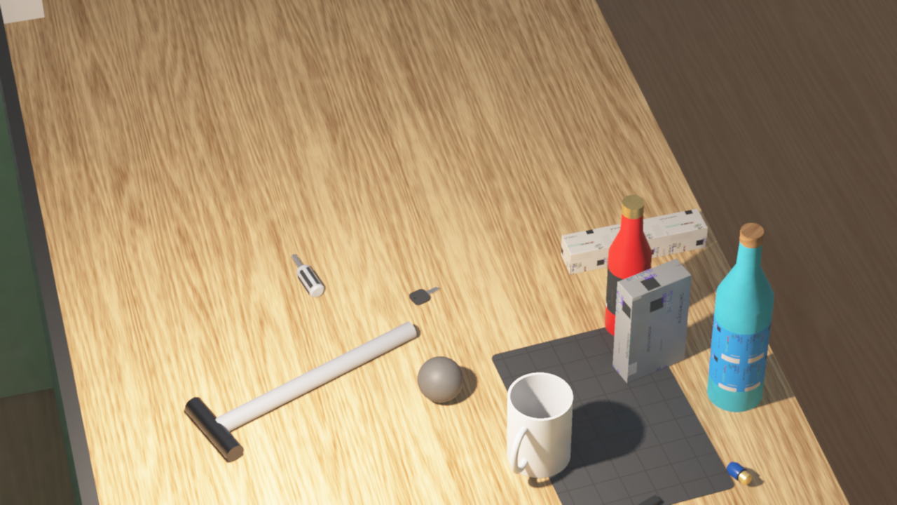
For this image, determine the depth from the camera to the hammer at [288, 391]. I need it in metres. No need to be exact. about 3.2 metres
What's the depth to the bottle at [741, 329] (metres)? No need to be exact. about 3.1 metres
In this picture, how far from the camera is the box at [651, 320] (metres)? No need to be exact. about 3.2 metres
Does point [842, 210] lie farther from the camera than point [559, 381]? yes
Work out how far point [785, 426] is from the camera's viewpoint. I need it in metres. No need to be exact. about 3.2 metres
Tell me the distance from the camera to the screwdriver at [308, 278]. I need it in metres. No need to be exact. about 3.4 metres
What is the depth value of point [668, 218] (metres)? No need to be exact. about 3.4 metres
